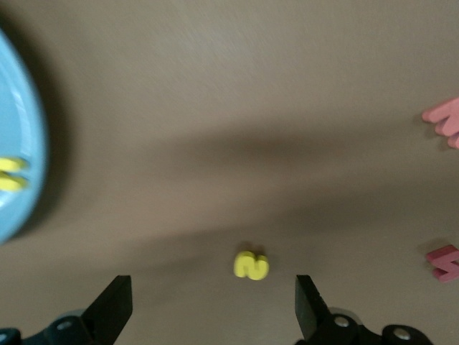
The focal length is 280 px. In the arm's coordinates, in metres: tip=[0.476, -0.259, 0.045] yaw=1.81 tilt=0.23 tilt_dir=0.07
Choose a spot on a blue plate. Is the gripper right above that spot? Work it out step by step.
Blue plate: pixel (23, 123)
Spot straight below the gripper: (220, 234)
Error right in the picture ≈ -0.129 m
Error up in the picture ≈ 0.089 m
Picture right, in the arm's axes = (cos(yaw), sin(yaw)) = (cos(1.81), sin(1.81)) = (-0.237, 0.972)
Picture up, in the arm's axes = (-sin(yaw), cos(yaw)) = (-0.972, -0.237)
Move = error right · picture right + error up · picture up = -0.129 · (-0.237, 0.972) + 0.089 · (-0.972, -0.237) = (-0.056, -0.146) m
New position = tip + move = (0.476, -0.259) + (-0.056, -0.146) = (0.420, -0.405) m
Length of the move = √((-0.056)² + (-0.146)²) = 0.156 m
Lined up (within 0.02 m)? 0.156 ≥ 0.02, so no
